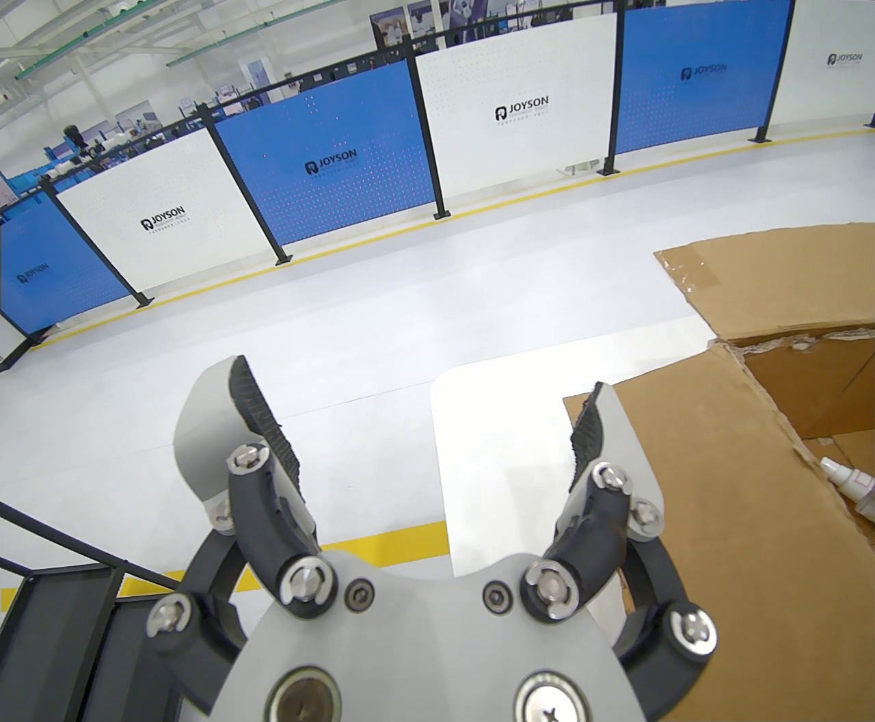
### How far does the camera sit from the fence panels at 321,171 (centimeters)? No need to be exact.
246 cm.

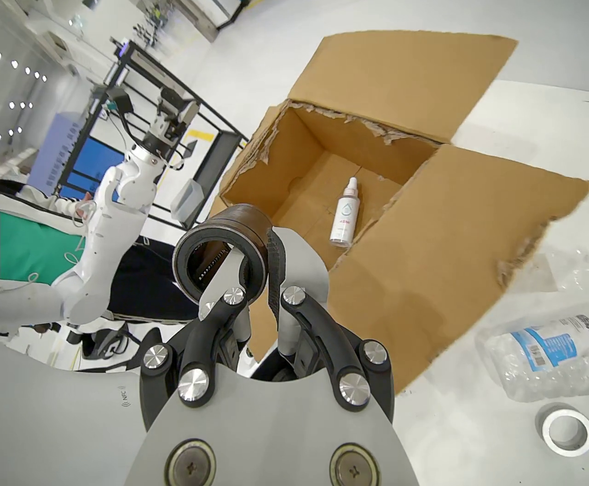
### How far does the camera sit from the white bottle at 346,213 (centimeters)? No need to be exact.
41 cm.

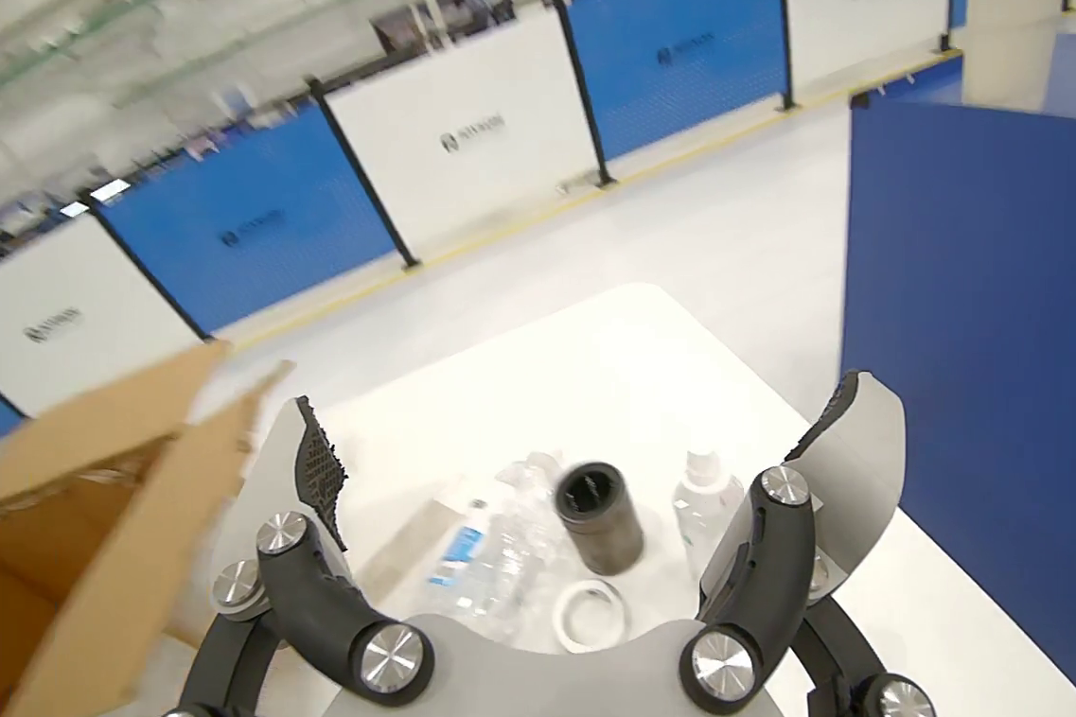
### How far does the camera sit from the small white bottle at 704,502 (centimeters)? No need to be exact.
24 cm.

